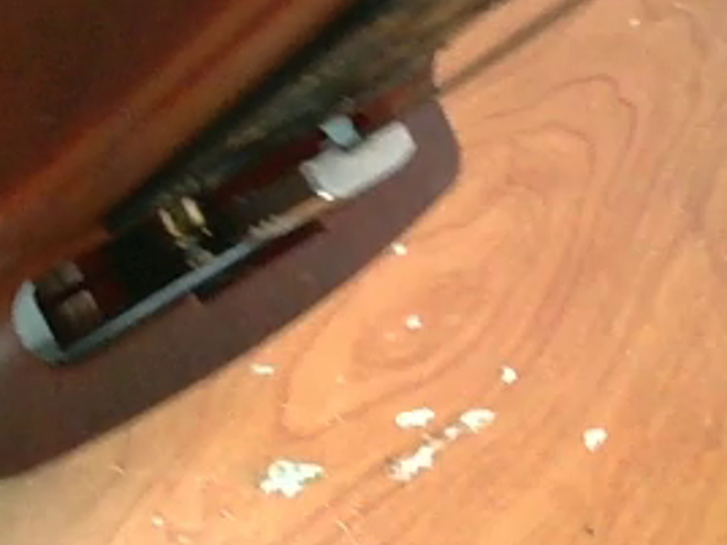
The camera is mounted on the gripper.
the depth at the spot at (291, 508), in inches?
Around 8 inches
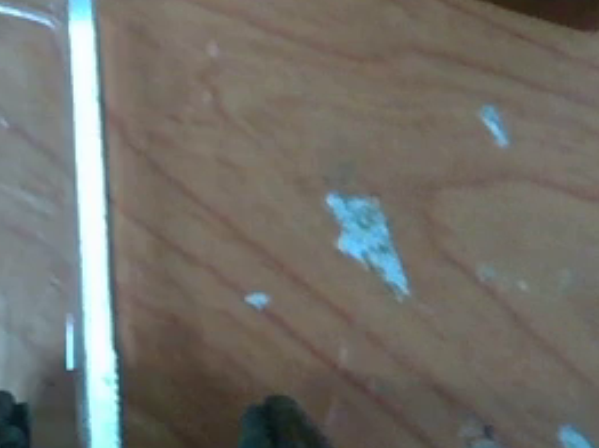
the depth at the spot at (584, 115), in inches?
Around 4 inches
